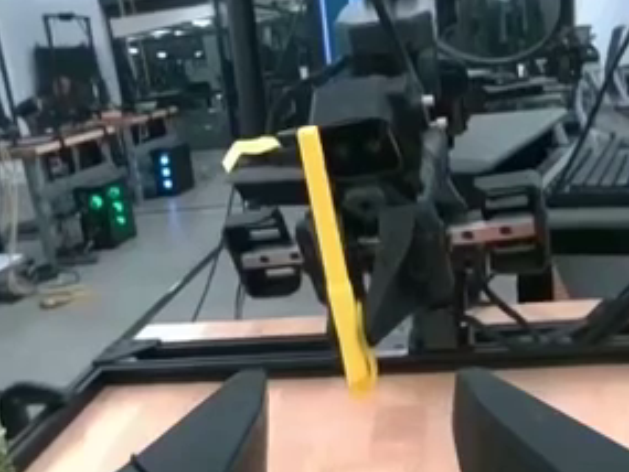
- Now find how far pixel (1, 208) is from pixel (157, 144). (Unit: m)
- approx 1.34 metres
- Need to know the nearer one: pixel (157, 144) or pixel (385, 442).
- Pretty sure it's pixel (385, 442).
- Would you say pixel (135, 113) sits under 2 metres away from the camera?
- No.
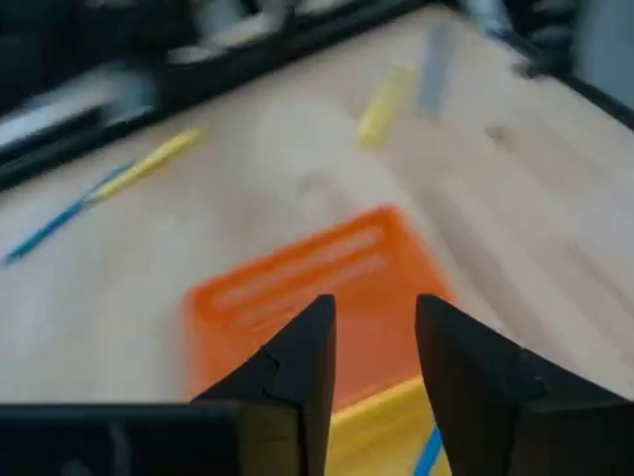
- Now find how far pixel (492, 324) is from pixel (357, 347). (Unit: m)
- approx 0.09 metres
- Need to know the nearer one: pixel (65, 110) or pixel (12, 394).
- Pretty sure it's pixel (12, 394).
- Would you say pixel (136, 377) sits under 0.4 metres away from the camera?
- Yes.
